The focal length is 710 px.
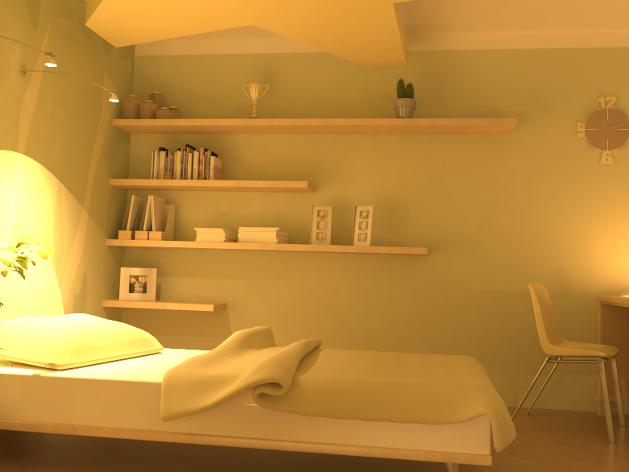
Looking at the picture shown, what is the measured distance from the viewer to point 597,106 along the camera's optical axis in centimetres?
455

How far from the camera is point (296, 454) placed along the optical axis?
10.4 feet

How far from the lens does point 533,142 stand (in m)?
4.60

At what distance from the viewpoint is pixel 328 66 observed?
4.83 metres

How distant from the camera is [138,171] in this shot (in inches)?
197

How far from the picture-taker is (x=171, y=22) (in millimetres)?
3926

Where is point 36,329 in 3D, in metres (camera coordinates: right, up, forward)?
(-1.15, -0.39, 2.96)

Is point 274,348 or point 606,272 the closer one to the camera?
point 274,348

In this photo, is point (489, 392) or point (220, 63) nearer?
point (489, 392)

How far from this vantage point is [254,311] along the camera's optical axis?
4.82 metres

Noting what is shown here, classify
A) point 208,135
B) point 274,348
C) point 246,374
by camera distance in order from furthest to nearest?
1. point 208,135
2. point 274,348
3. point 246,374

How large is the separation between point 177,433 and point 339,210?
7.98 ft

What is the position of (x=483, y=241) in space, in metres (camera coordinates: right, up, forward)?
(1.09, -0.03, 4.61)

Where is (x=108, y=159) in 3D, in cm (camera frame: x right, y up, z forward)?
(-136, 51, 468)

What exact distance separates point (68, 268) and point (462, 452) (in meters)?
2.68

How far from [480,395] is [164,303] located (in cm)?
267

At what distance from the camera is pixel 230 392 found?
2444 mm

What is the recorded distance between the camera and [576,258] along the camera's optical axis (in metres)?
4.52

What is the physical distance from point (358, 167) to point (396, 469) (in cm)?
228

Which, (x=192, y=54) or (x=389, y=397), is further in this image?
(x=192, y=54)

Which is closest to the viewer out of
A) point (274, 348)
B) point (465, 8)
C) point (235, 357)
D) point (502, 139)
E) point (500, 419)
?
point (500, 419)

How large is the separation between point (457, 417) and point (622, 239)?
261cm

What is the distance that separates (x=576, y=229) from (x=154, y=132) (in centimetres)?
288
